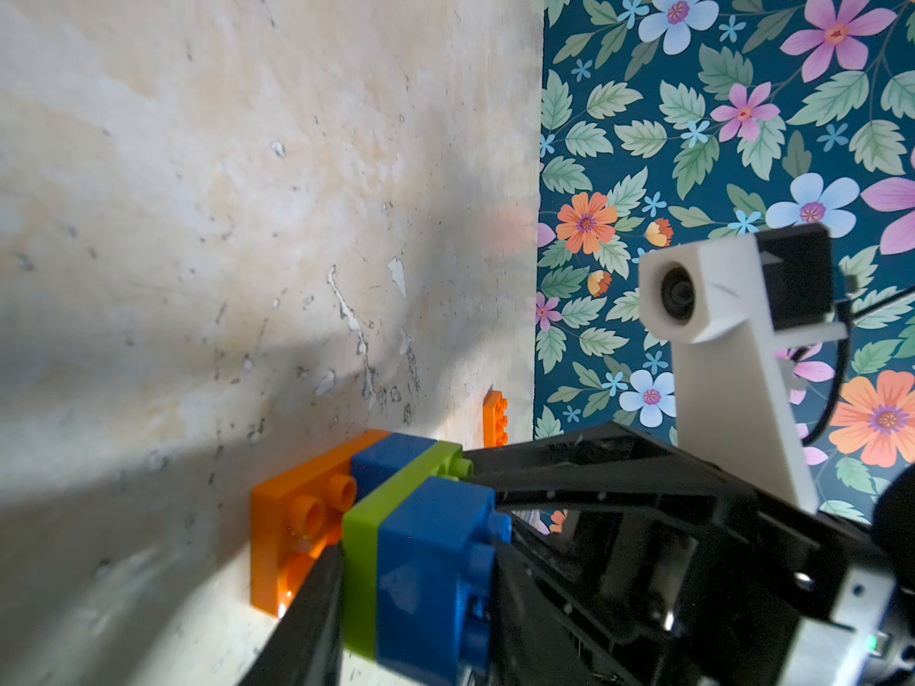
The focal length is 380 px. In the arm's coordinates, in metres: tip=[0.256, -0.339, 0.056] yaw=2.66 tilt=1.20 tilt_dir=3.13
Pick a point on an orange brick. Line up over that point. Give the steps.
Orange brick: pixel (300, 523)
Going straight down, the gripper lands at: (326, 538)
Offset right in the image ≈ -0.010 m
Offset up in the image ≈ 0.009 m
Image right, in the arm's axes = (cos(yaw), sin(yaw)) = (cos(2.66), sin(2.66)) = (-0.886, 0.463)
Image up, in the arm's axes = (-sin(yaw), cos(yaw)) = (-0.463, -0.886)
Move = offset right · image right + offset up · image up = -0.010 · (-0.886, 0.463) + 0.009 · (-0.463, -0.886) = (0.005, -0.013) m
Goal = tip + move = (0.256, -0.339) + (0.005, -0.013) = (0.261, -0.352) m
Length of the move = √(0.005² + (-0.013)²) = 0.014 m
Lined up before the move (within 0.02 m)? 0.014 < 0.02, so yes
